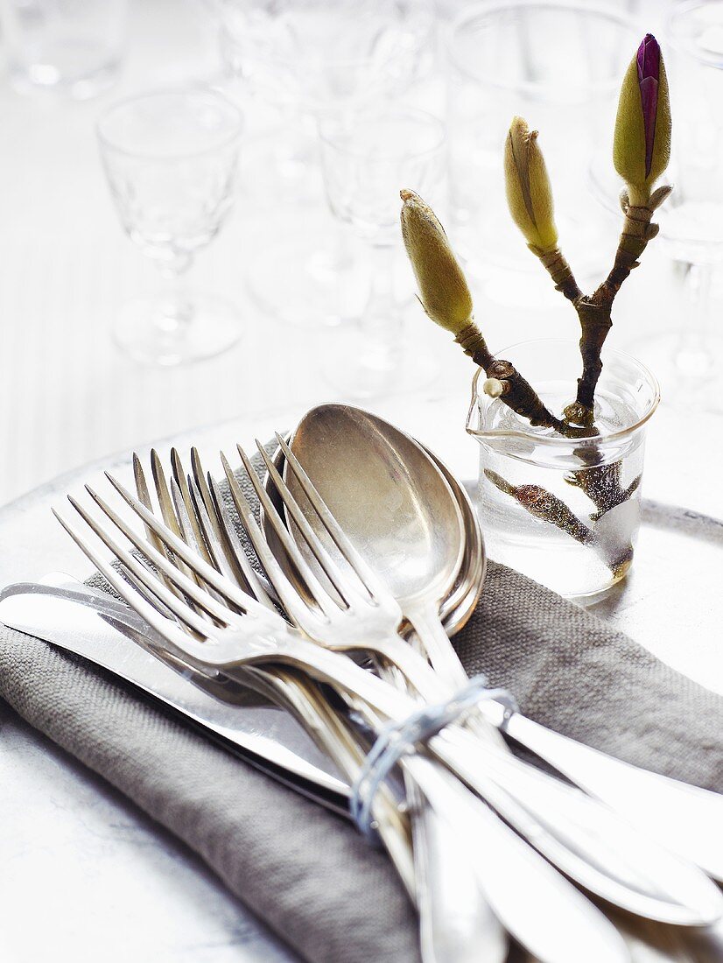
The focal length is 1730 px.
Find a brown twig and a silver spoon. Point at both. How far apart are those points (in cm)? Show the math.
Brown twig: pixel (601, 298), depth ≈ 42.8 cm
Silver spoon: pixel (388, 512), depth ≈ 46.2 cm
Difference in the image plane ≈ 7.5 cm
Depth difference = 46.2 - 42.8 = 3.4 cm
Straight-line distance = √(difference in the image plane² + depth difference²) = √(7.5² + 3.4²) = 8.2 cm
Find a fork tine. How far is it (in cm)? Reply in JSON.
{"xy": [148, 608], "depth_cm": 42.6}
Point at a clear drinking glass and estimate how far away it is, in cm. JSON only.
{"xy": [375, 220], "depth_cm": 63.1}
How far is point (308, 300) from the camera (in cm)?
70.7
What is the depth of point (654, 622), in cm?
45.3
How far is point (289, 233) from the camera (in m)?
0.757
